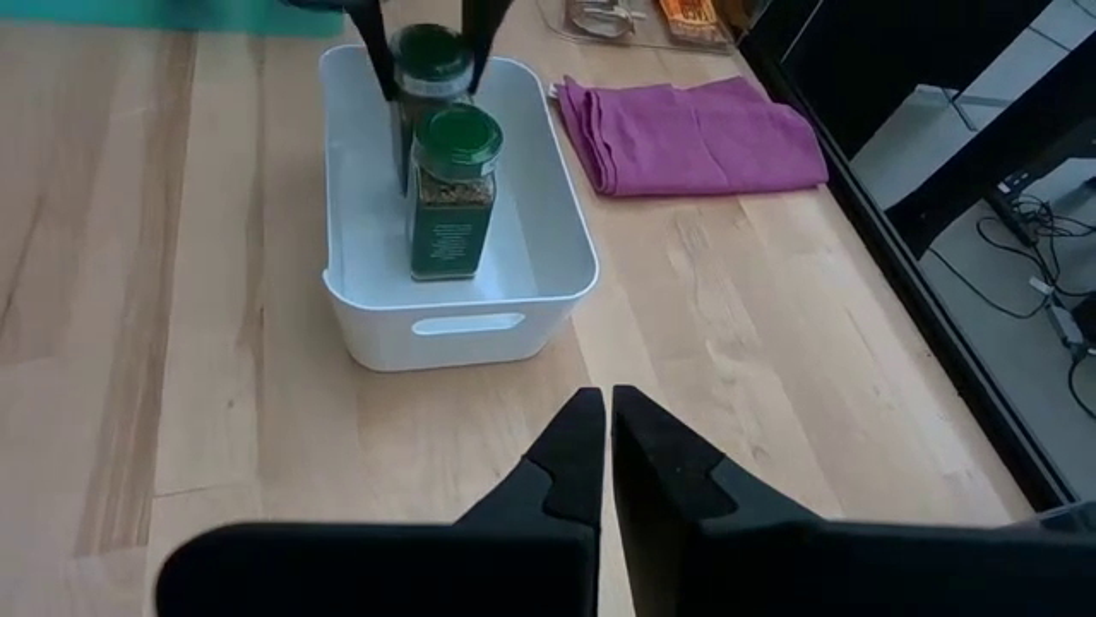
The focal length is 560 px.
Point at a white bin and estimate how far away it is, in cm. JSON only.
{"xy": [401, 341], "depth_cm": 28.9}
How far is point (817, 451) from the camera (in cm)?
36.7
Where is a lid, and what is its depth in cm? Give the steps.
Location: (458, 134)
Opposite edges: (415, 141), (502, 141)
Apparent span = 502 - 415 = 87 px
Real span: about 4.3 cm
Distance = focal length * real span / apparent span = 560 * 4.3 / 87 = 27.7 cm
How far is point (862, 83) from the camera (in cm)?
170.1
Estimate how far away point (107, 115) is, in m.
0.367
